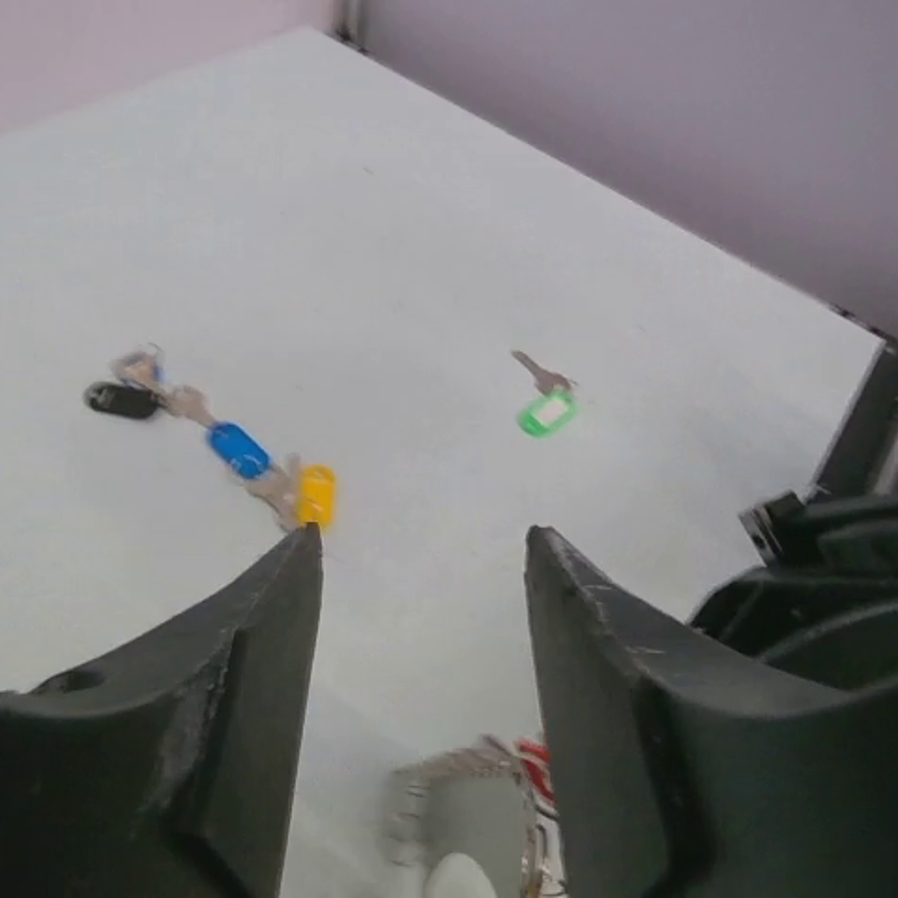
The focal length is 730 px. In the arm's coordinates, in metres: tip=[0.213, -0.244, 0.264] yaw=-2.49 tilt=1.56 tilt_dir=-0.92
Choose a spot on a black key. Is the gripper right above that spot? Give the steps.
Black key: at (115, 399)
Spot straight below the gripper: (344, 824)
Offset right in the picture ≈ -0.163 m
Offset up in the picture ≈ 0.241 m
Picture right, in the arm's axes = (cos(yaw), sin(yaw)) = (cos(-2.49), sin(-2.49)) = (-0.795, -0.606)
Picture up, in the arm's axes = (-sin(yaw), cos(yaw)) = (0.606, -0.795)
Move = offset right × picture right + offset up × picture up = -0.163 × (-0.795, -0.606) + 0.241 × (0.606, -0.795) = (0.276, -0.093) m
New position = tip + move = (0.213, -0.244) + (0.276, -0.093) = (0.489, -0.337) m
Length of the move = √(0.276² + (-0.093)²) = 0.291 m
Lined up (within 0.02 m)? 0.291 ≥ 0.02, so no
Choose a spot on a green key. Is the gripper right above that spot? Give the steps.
Green key: at (545, 412)
Spot straight below the gripper: (344, 824)
Offset right in the picture ≈ 0.126 m
Offset up in the picture ≈ 0.275 m
Picture right, in the arm's axes = (cos(yaw), sin(yaw)) = (cos(-2.49), sin(-2.49)) = (-0.795, -0.606)
Picture up, in the arm's axes = (-sin(yaw), cos(yaw)) = (0.606, -0.795)
Move = offset right × picture right + offset up × picture up = 0.126 × (-0.795, -0.606) + 0.275 × (0.606, -0.795) = (0.066, -0.295) m
New position = tip + move = (0.213, -0.244) + (0.066, -0.295) = (0.279, -0.539) m
Length of the move = √(0.066² + (-0.295)²) = 0.302 m
Lined up (within 0.02 m)? 0.302 ≥ 0.02, so no
